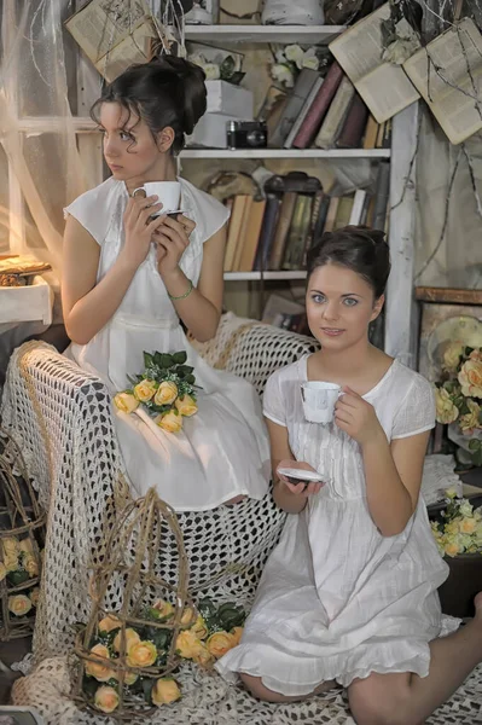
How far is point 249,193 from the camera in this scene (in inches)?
135

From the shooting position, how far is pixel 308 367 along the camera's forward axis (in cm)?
235

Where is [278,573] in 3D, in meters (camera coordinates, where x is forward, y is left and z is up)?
(2.31, -0.08, -0.46)

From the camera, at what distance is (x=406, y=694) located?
6.64ft

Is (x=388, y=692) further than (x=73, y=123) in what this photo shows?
No

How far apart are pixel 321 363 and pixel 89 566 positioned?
2.16 ft

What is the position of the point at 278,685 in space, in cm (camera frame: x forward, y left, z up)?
(208, -7, -63)

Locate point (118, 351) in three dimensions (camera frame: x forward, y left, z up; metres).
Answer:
(2.56, 0.29, 0.03)

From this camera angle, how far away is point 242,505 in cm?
240

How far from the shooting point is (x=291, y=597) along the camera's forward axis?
220 cm

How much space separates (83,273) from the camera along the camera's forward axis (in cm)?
254

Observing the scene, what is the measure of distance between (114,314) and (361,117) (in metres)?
1.14

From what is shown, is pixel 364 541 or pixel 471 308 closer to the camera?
pixel 364 541

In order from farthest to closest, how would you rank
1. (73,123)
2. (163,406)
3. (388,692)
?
(73,123) → (163,406) → (388,692)

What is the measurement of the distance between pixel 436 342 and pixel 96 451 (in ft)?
4.38

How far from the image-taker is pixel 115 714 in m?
2.07

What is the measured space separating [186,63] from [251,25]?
2.31ft

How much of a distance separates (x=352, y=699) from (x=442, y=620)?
399 millimetres

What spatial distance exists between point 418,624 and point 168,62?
1.43 meters

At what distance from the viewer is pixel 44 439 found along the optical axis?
2.47 meters

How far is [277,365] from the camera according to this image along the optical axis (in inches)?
105

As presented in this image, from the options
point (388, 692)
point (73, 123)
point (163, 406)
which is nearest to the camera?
point (388, 692)

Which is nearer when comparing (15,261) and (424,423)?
(424,423)
